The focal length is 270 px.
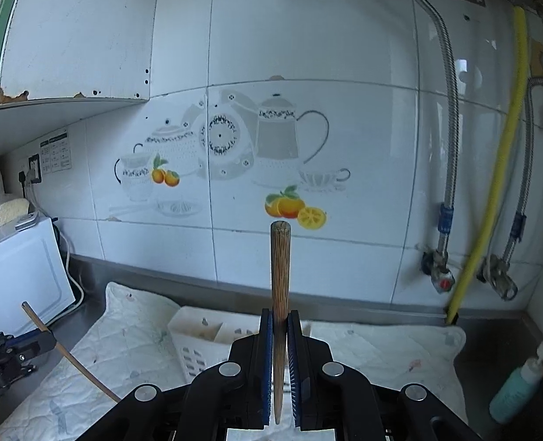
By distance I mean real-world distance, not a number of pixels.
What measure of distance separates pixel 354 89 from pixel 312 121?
82mm

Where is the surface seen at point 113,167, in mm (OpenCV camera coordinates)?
(-337, -122, 503)

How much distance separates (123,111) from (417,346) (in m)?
0.730

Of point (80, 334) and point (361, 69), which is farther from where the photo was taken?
point (80, 334)

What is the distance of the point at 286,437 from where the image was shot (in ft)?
0.966

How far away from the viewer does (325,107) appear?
0.374 m

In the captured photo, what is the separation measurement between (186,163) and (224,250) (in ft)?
0.573

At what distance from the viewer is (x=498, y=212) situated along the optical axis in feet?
1.021

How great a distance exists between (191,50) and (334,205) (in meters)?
0.367

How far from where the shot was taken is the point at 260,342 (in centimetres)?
9.0

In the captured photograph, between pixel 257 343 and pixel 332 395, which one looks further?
pixel 257 343

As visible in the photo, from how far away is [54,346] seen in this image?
167 millimetres

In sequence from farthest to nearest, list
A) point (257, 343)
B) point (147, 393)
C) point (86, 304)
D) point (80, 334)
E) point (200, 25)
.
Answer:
point (86, 304), point (80, 334), point (200, 25), point (257, 343), point (147, 393)

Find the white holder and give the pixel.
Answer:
[198, 338]

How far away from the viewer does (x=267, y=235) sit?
461 mm

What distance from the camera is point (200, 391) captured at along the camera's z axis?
6.1 centimetres

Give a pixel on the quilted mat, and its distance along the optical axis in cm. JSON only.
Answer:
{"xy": [386, 346], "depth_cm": 41.9}

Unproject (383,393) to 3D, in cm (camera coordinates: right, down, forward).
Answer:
(3.3, 5.0, 6.3)

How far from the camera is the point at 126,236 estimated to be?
55.0cm
